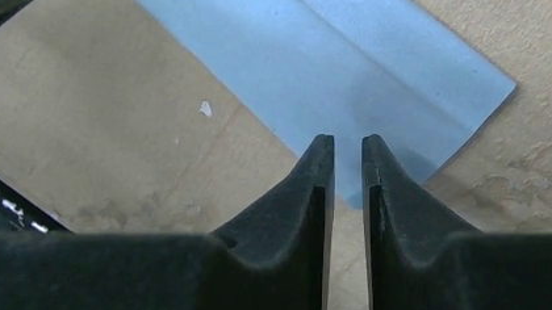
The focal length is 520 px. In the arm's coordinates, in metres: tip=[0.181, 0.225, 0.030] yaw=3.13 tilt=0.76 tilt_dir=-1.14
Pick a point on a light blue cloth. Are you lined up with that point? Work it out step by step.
Light blue cloth: pixel (323, 50)
Going straight down, the gripper lands at: (371, 127)
Error right in the image ≈ -0.016 m
Error up in the image ≈ 0.025 m
Image right, in the arm's axes = (cos(yaw), sin(yaw)) = (cos(3.13), sin(3.13)) = (-1.000, 0.012)
Image up, in the arm's axes = (-sin(yaw), cos(yaw)) = (-0.012, -1.000)
Move = error right * image right + error up * image up = -0.016 * (-1.000, 0.012) + 0.025 * (-0.012, -1.000) = (0.016, -0.025) m
New position = tip + move = (0.181, 0.225) + (0.016, -0.025) = (0.197, 0.200) m
Distance to move = sqrt(0.016^2 + (-0.025)^2) = 0.030 m
Lined up (within 0.02 m)? 0.030 >= 0.02, so no
